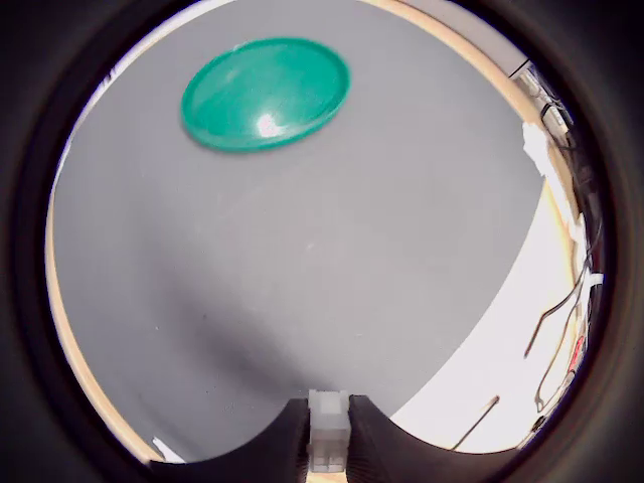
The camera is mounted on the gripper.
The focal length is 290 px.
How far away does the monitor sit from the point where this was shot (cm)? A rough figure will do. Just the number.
not in this picture
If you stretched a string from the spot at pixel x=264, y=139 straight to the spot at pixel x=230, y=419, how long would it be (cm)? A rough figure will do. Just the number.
12
